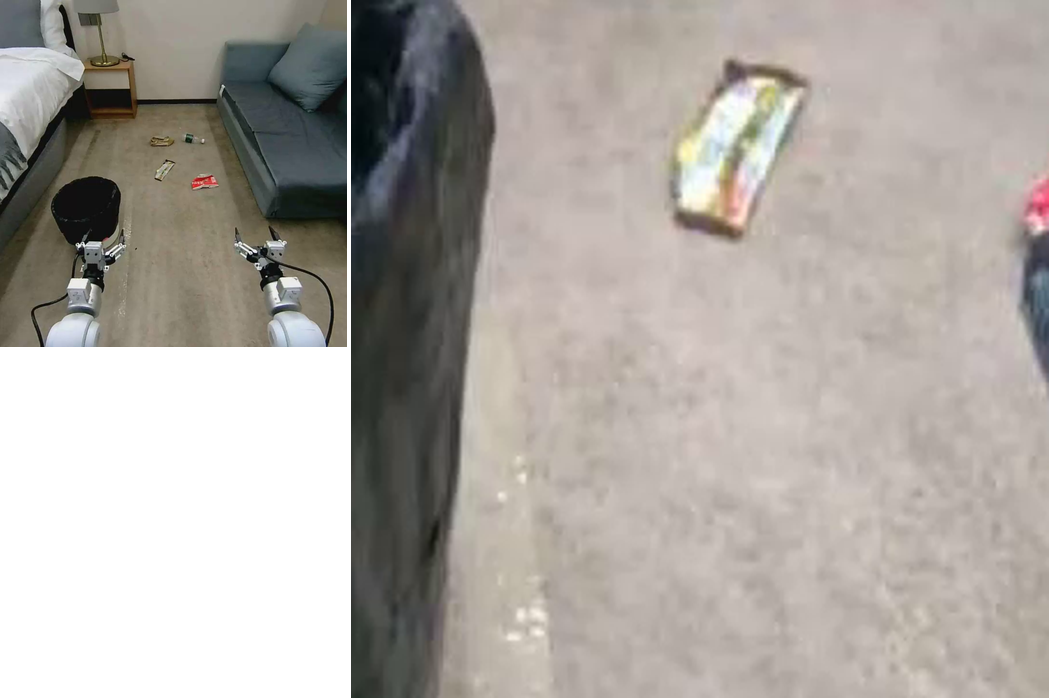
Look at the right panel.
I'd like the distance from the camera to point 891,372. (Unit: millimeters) The camera is 721 millimeters from point 891,372.
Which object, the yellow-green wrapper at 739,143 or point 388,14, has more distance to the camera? The yellow-green wrapper at 739,143 is further away.
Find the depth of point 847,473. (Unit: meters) Its depth is about 0.659 meters.
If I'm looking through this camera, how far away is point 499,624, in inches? About 22.4 inches from the camera.
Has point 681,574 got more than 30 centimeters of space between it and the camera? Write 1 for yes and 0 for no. 1
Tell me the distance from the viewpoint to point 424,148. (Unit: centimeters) Roughly 30.8 centimeters.
